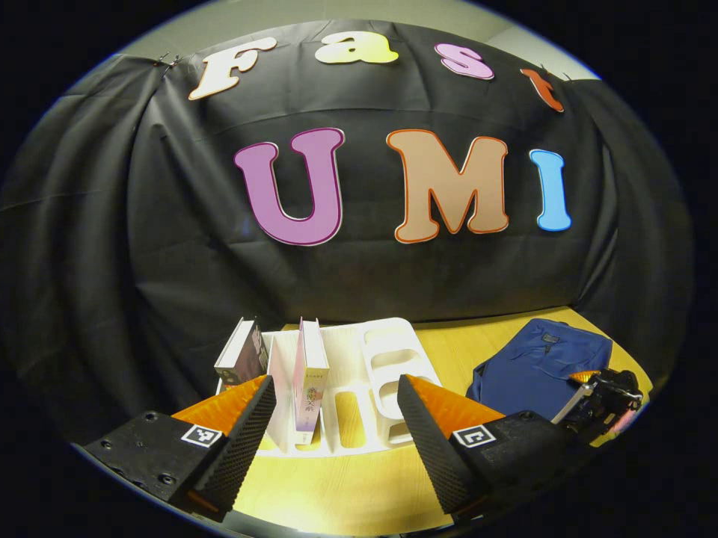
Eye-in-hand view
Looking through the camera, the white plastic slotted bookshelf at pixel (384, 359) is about thirty-seven centimetres away.
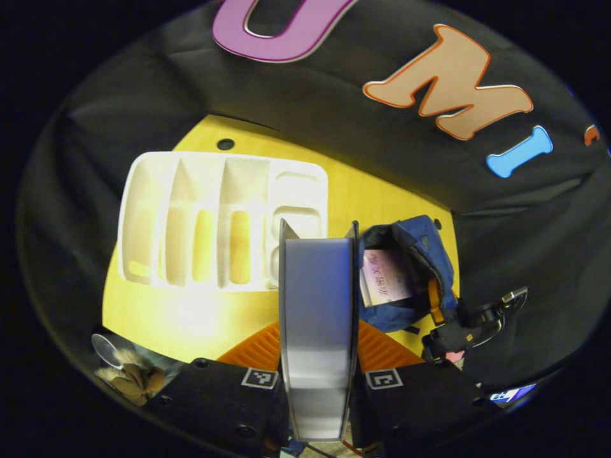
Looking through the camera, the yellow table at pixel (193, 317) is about thirty-eight centimetres away.
